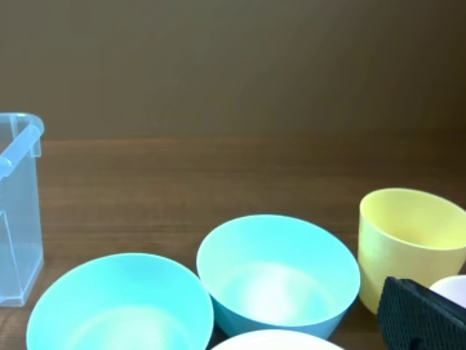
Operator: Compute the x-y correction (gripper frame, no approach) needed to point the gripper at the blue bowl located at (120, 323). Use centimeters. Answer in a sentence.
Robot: The alignment correction needed for the blue bowl located at (120, 323) in the end effector's frame is 5.4 centimeters left and 18.5 centimeters down.
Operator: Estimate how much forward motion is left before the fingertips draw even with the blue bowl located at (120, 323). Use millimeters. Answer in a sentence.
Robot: To be level with the blue bowl located at (120, 323), the gripper must still advance 160 millimeters.
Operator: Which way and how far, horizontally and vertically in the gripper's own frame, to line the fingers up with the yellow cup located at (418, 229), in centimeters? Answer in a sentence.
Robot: To line the gripper up with the yellow cup located at (418, 229) in its own frame, it should move 18.4 centimeters right and 13.2 centimeters down.
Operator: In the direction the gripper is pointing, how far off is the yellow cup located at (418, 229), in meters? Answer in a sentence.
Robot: Along the tool axis, the yellow cup located at (418, 229) sits beyond the tool tip by 0.208 meters.
